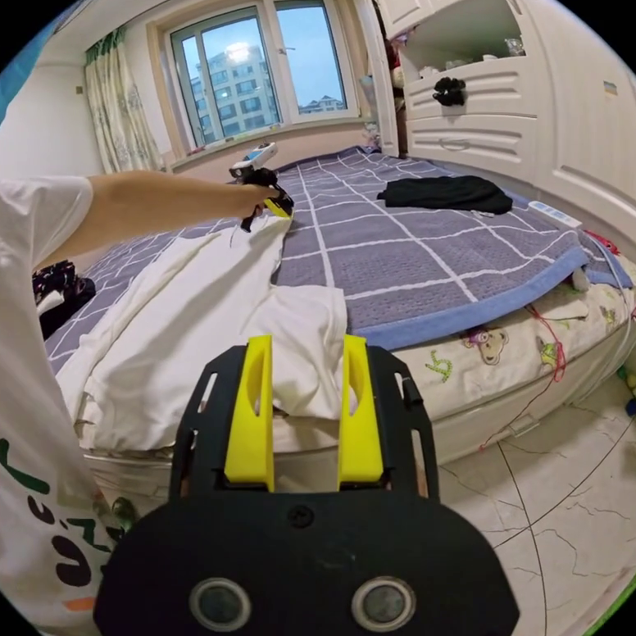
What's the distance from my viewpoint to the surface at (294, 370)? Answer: 290 millimeters or so.
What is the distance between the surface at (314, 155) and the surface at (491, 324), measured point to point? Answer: 2708 millimeters
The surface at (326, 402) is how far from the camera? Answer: About 261 millimeters from the camera.
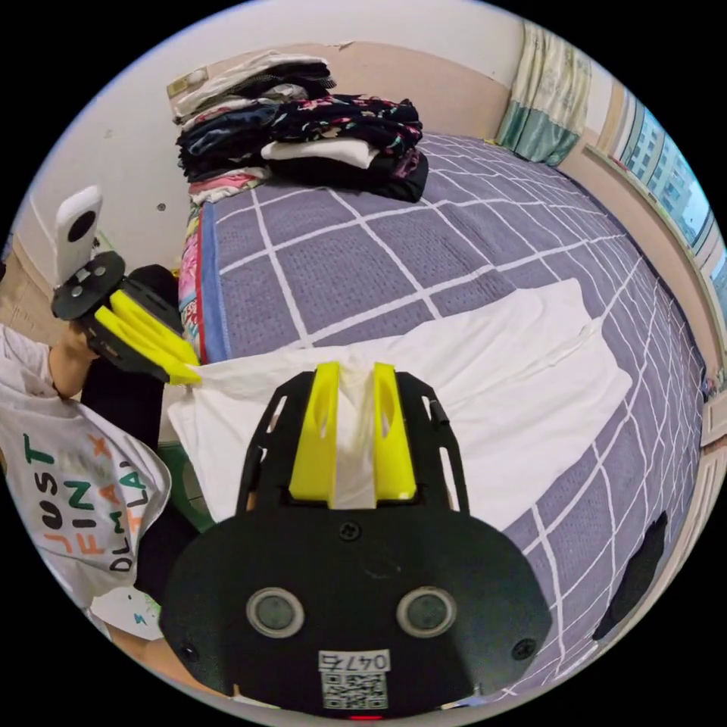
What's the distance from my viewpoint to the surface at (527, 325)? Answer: 317 millimeters or so.
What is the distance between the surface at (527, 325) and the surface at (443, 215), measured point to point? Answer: 347 millimeters
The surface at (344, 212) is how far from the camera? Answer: About 430 millimeters from the camera.
